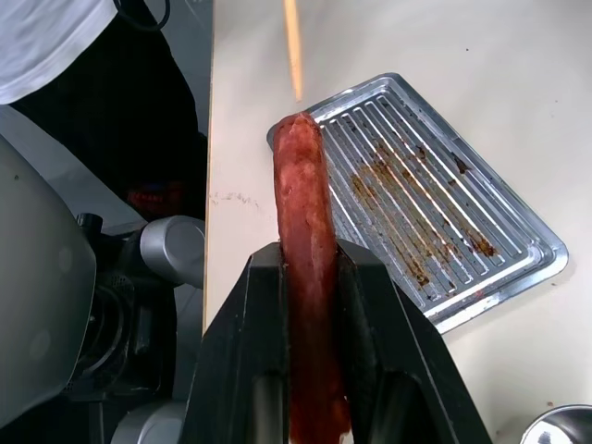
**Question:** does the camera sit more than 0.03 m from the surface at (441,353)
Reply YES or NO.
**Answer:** YES

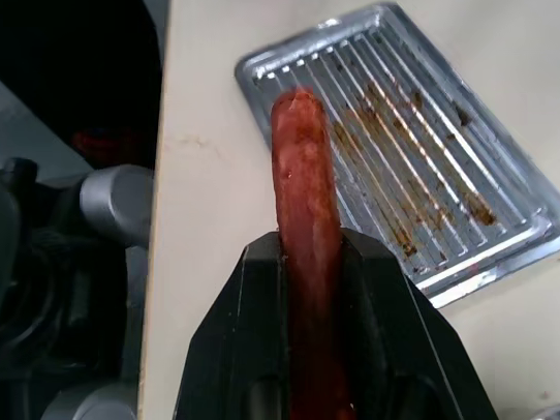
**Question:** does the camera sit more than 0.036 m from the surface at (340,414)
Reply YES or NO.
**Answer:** YES

